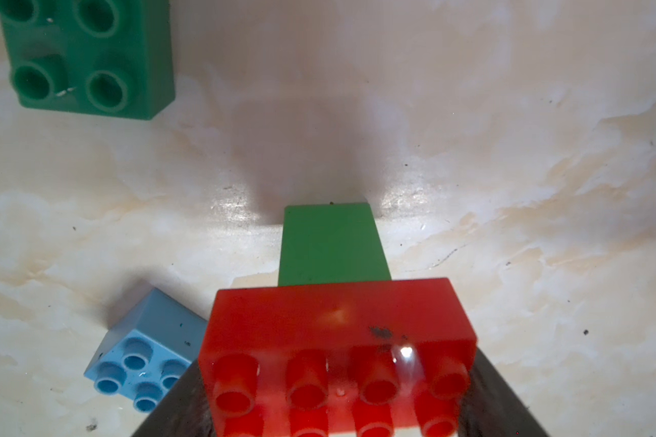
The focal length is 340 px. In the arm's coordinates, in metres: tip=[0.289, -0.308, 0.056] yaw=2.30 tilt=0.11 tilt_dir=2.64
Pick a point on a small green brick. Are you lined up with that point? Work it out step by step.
Small green brick: at (333, 244)
Spot straight below the gripper: (318, 260)
Offset right in the picture ~ 0.004 m
Offset up in the picture ~ 0.025 m
Picture right, in the arm's axes = (cos(yaw), sin(yaw)) = (cos(2.30), sin(2.30)) = (-0.666, 0.746)
Picture up, in the arm's axes = (-sin(yaw), cos(yaw)) = (-0.746, -0.666)
Move = offset right * picture right + offset up * picture up = 0.004 * (-0.666, 0.746) + 0.025 * (-0.746, -0.666) = (-0.021, -0.014) m
Goal = tip + move = (0.289, -0.308) + (-0.021, -0.014) = (0.268, -0.322) m
Length of the move = sqrt((-0.021)**2 + (-0.014)**2) = 0.025 m
Lined up (within 0.02 m)? 0.025 >= 0.02, so no
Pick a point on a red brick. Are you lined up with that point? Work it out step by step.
Red brick: at (337, 322)
Spot straight below the gripper: (318, 260)
Offset right in the picture ~ 0.000 m
Offset up in the picture ~ 0.032 m (measured in the arm's xy plane; from this camera angle, the point appears below the landing spot)
Picture right, in the arm's axes = (cos(yaw), sin(yaw)) = (cos(2.30), sin(2.30)) = (-0.666, 0.746)
Picture up, in the arm's axes = (-sin(yaw), cos(yaw)) = (-0.746, -0.666)
Move = offset right * picture right + offset up * picture up = 0.000 * (-0.666, 0.746) + 0.032 * (-0.746, -0.666) = (-0.024, -0.021) m
Goal = tip + move = (0.289, -0.308) + (-0.024, -0.021) = (0.265, -0.329) m
Length of the move = sqrt((-0.024)**2 + (-0.021)**2) = 0.032 m
Lined up (within 0.02 m)? 0.032 >= 0.02, so no
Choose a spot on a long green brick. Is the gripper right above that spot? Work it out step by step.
Long green brick: at (77, 0)
Spot straight below the gripper: (318, 260)
Offset right in the picture ~ -0.053 m
Offset up in the picture ~ 0.089 m
Picture right, in the arm's axes = (cos(yaw), sin(yaw)) = (cos(2.30), sin(2.30)) = (-0.666, 0.746)
Picture up, in the arm's axes = (-sin(yaw), cos(yaw)) = (-0.746, -0.666)
Move = offset right * picture right + offset up * picture up = -0.053 * (-0.666, 0.746) + 0.089 * (-0.746, -0.666) = (-0.031, -0.099) m
Goal = tip + move = (0.289, -0.308) + (-0.031, -0.099) = (0.258, -0.407) m
Length of the move = sqrt((-0.031)**2 + (-0.099)**2) = 0.104 m
Lined up (within 0.02 m)? 0.104 >= 0.02, so no
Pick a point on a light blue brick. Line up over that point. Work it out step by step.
Light blue brick: at (143, 350)
Spot straight below the gripper: (318, 260)
Offset right in the picture ~ -0.064 m
Offset up in the picture ~ -0.016 m
Picture right, in the arm's axes = (cos(yaw), sin(yaw)) = (cos(2.30), sin(2.30)) = (-0.666, 0.746)
Picture up, in the arm's axes = (-sin(yaw), cos(yaw)) = (-0.746, -0.666)
Move = offset right * picture right + offset up * picture up = -0.064 * (-0.666, 0.746) + (-0.016) * (-0.746, -0.666) = (0.055, -0.037) m
Goal = tip + move = (0.289, -0.308) + (0.055, -0.037) = (0.344, -0.345) m
Length of the move = sqrt(0.055**2 + (-0.037)**2) = 0.066 m
Lined up already (within 0.02 m)? 0.066 >= 0.02, so no
